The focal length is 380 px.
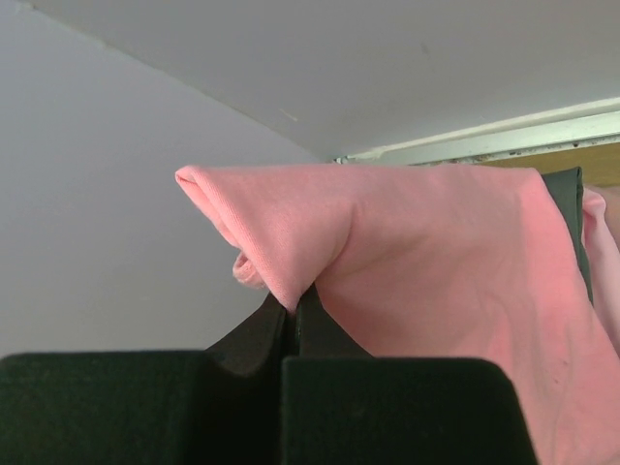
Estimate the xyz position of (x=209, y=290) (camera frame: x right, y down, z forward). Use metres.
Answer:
(-0.109, 0.056, 0.403)

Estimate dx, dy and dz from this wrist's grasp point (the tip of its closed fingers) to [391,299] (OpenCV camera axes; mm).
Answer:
(43, 10, 25)

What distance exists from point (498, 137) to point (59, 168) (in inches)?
15.73

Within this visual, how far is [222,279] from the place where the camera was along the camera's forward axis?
41.5 centimetres

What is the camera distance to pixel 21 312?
287 mm

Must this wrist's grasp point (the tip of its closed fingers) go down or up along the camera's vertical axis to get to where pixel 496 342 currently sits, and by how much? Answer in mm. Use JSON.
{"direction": "down", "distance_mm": 40}

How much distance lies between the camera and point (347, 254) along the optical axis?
15.5cm

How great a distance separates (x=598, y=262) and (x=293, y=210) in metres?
0.23

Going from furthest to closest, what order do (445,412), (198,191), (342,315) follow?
(342,315) > (198,191) > (445,412)

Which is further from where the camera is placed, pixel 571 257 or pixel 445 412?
pixel 571 257

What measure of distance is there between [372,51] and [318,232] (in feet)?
0.75

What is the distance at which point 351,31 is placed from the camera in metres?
0.28

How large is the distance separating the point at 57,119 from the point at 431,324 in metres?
0.32

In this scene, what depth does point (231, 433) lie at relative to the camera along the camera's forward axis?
0.05m

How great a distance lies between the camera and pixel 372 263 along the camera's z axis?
16.9 centimetres

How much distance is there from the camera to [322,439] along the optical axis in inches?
1.14

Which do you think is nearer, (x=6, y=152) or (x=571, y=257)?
(x=571, y=257)

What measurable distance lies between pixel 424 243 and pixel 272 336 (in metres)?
0.12

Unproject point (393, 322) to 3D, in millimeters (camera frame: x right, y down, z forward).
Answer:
(37, 39, 173)

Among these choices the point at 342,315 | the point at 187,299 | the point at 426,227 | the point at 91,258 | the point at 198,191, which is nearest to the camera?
the point at 198,191

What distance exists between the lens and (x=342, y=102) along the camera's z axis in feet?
1.27

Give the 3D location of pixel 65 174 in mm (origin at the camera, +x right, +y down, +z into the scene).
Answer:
(-203, -51, 308)

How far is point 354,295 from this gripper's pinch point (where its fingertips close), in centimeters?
2.8

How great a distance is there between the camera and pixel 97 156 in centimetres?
32.5

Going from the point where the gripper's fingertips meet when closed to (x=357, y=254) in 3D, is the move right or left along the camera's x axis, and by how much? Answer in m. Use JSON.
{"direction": "right", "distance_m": 0.025}
